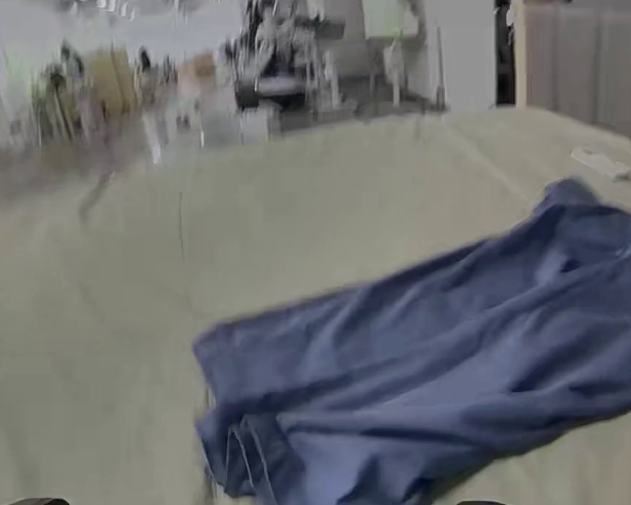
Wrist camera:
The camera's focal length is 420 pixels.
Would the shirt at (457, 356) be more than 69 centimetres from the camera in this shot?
No
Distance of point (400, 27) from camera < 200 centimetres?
No
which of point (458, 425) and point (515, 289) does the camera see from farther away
Point (515, 289)
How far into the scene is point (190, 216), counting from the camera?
Around 65.4 centimetres
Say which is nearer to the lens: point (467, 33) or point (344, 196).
Point (344, 196)
